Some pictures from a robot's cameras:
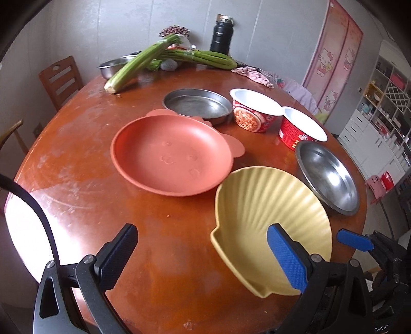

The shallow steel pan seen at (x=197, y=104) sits 0.31m from the camera.
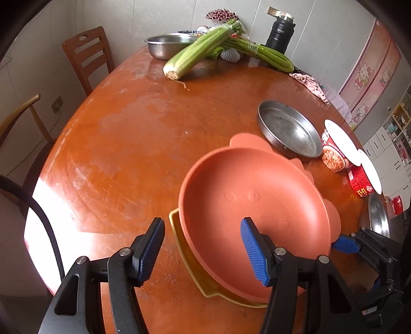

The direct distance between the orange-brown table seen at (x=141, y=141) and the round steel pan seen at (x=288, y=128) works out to 0.25m.
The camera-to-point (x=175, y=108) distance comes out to 0.23m.
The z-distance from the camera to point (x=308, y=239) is 0.12m.
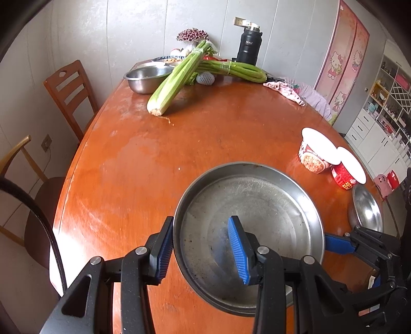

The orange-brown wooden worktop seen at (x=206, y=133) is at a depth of 0.31m.
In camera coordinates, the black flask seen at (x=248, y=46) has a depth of 0.52m.
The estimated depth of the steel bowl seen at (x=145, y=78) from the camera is 0.34m.
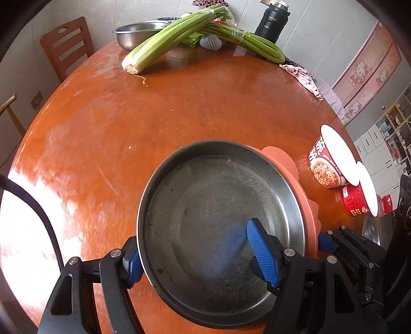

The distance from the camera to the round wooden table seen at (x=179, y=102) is 0.20m.
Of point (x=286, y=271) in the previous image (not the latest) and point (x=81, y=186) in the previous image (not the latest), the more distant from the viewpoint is point (x=81, y=186) in the previous image (not the latest).
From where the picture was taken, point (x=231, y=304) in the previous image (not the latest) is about 0.09m away.
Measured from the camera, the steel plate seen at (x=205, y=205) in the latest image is 0.12m away.
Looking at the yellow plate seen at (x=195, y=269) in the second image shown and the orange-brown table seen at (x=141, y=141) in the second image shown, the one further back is the orange-brown table.
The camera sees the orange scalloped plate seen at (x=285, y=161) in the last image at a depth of 0.14m.
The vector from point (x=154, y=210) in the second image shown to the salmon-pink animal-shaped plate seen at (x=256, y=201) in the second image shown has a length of 0.10m.
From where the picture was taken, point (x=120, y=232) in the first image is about 0.09m away.
